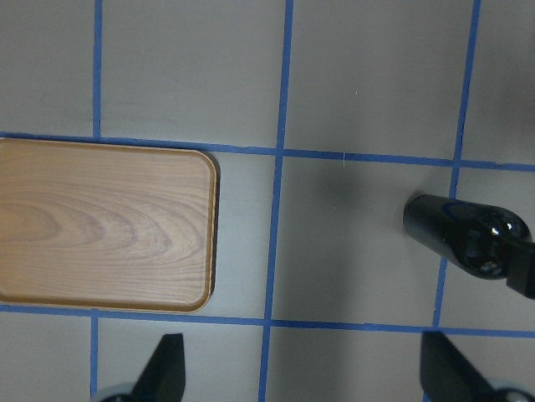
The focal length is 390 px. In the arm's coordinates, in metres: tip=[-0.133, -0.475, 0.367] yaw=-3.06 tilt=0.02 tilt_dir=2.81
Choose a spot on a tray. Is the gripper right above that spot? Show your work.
Tray: pixel (109, 225)
Spot straight below the gripper: (273, 213)
Error right in the picture ≈ -0.223 m
Error up in the picture ≈ -0.014 m
Picture right, in the arm's axes = (cos(yaw), sin(yaw)) = (cos(-3.06), sin(-3.06)) = (-0.997, -0.082)
Picture up, in the arm's axes = (-sin(yaw), cos(yaw)) = (0.082, -0.997)
Move = error right × picture right + error up × picture up = -0.223 × (-0.997, -0.082) + (-0.014) × (0.082, -0.997) = (0.221, 0.032) m
Goal = tip + move = (-0.133, -0.475) + (0.221, 0.032) = (0.088, -0.443) m
Length of the move = √(0.221² + 0.032²) = 0.223 m
Lined up (within 0.02 m)? 0.223 ≥ 0.02, so no
